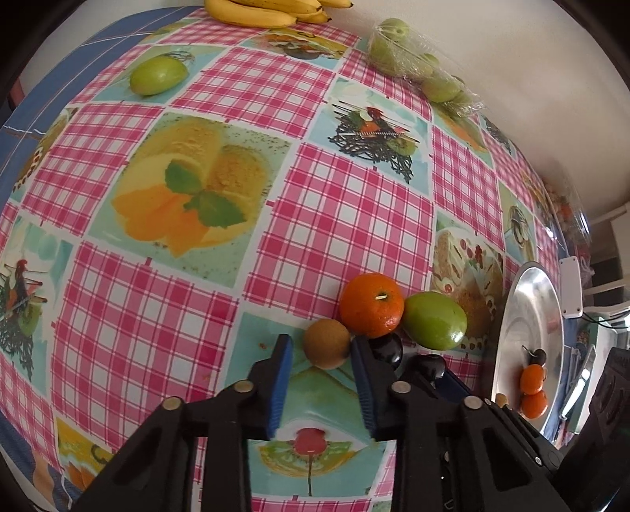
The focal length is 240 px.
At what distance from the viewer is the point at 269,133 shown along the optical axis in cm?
15.2

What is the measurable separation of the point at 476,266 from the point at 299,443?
0.205m

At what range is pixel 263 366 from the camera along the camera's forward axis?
0.092 metres

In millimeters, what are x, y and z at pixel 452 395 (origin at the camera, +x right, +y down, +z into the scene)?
(90, 80, 132)

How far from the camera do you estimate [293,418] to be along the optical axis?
4.76 inches

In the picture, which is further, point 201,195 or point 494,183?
point 494,183

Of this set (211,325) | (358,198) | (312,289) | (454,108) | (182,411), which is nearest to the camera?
(182,411)

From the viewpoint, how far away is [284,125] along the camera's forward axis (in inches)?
6.20

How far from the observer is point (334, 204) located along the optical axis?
15.6cm

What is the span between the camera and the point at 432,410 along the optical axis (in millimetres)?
63

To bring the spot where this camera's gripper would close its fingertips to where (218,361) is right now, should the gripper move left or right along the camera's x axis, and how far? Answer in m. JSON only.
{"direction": "left", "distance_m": 0.053}

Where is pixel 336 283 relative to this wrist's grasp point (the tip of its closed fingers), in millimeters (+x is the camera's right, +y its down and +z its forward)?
(11, -31, 15)

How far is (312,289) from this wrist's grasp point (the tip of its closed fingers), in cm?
3.0

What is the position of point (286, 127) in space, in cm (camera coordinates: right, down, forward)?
(-2.5, -11.4, 15.8)

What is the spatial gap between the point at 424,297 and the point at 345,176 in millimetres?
100

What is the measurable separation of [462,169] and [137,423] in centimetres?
35.8

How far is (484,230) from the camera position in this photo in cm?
20.8

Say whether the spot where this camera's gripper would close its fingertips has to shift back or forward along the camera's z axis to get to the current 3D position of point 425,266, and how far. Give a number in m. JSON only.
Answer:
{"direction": "forward", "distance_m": 0.040}

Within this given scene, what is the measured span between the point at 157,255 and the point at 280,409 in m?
0.106

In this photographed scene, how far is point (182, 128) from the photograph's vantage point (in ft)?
0.434

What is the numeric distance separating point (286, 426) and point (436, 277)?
0.149 metres

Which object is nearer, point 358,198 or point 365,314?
point 365,314

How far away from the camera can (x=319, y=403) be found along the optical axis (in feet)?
0.417

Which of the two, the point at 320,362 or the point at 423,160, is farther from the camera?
the point at 423,160

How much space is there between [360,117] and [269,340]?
0.199 m

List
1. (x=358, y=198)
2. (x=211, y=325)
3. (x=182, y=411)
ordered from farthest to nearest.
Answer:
(x=358, y=198) > (x=211, y=325) > (x=182, y=411)

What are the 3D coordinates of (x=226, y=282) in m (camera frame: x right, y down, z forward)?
(-0.051, 0.003, 0.126)
